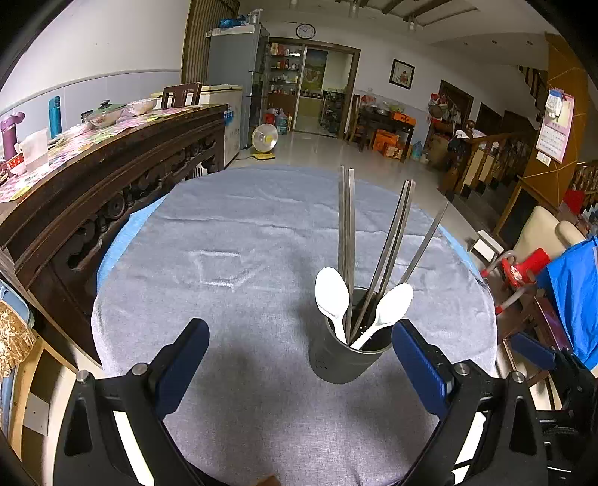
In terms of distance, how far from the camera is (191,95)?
0.997 metres

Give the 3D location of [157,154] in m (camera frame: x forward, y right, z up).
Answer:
(0.496, -0.382, 0.277)

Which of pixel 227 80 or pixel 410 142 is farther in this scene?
pixel 410 142

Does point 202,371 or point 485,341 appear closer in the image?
point 202,371

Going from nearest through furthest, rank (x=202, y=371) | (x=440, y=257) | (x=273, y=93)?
(x=202, y=371)
(x=440, y=257)
(x=273, y=93)

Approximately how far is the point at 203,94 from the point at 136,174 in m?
1.282

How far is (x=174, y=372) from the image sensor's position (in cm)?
6.8

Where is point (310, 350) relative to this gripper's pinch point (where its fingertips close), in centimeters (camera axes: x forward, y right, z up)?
(14.4, 1.7, -8.4)

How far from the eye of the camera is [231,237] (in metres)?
0.434

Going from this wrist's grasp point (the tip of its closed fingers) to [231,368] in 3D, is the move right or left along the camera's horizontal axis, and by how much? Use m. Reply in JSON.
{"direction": "left", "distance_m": 0.080}

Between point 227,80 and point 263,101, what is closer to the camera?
point 227,80

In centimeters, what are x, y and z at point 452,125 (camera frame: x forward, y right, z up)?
(339.8, 323.6, 273.8)

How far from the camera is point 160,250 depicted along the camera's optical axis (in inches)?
14.80

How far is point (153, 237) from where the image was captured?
39.9 centimetres

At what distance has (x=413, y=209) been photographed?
25.82 inches

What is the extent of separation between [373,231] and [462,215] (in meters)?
2.598

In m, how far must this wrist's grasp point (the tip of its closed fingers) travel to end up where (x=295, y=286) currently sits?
0.234

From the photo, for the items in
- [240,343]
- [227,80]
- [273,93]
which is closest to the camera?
[240,343]

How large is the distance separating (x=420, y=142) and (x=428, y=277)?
185.15 inches

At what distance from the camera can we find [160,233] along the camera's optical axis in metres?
0.411

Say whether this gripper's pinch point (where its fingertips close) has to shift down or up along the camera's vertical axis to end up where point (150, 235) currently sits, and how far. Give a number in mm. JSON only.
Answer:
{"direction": "up", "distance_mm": 77}

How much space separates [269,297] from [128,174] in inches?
17.22

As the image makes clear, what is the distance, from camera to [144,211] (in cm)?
46.2

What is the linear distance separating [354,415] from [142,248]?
44.8 centimetres

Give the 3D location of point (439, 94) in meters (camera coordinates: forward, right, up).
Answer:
(3.090, 2.871, 3.273)

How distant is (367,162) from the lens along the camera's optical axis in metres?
3.087

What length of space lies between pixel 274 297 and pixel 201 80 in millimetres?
2901
